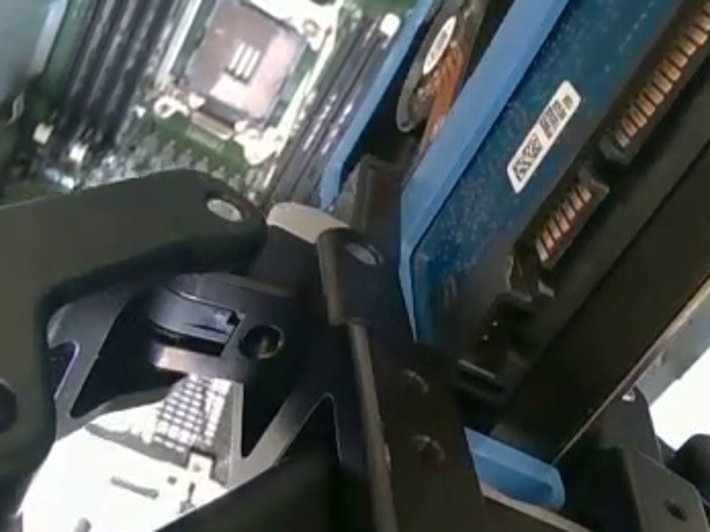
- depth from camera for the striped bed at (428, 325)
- I don't see any striped bed in this image.
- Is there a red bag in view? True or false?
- false
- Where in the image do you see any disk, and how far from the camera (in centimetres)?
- (590, 123), 9 cm
